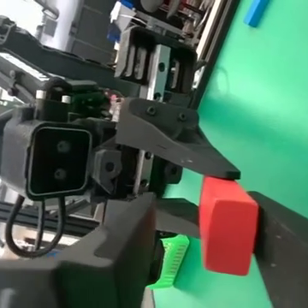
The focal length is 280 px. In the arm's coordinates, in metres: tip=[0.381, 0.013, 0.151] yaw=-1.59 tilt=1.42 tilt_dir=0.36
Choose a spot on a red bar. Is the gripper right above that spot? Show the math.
Red bar: pixel (226, 224)
Going straight down, the gripper lands at: (205, 204)
Gap right in the image: about 0.013 m
Gap up in the image: about -0.017 m
Image right, in the arm's axes = (cos(yaw), sin(yaw)) = (cos(-1.59), sin(-1.59)) = (-0.019, -1.000)
Image up, in the arm's axes = (-sin(yaw), cos(yaw)) = (1.000, -0.019)
Move = gap right * image right + gap up * image up = 0.013 * (-0.019, -1.000) + (-0.017) * (1.000, -0.019) = (-0.017, -0.013) m
New position = tip + move = (0.381, 0.013) + (-0.017, -0.013) = (0.364, 0.000) m
Distance to move = sqrt((-0.017)^2 + (-0.013)^2) = 0.021 m
Lined up (within 0.02 m)? 0.021 >= 0.02, so no
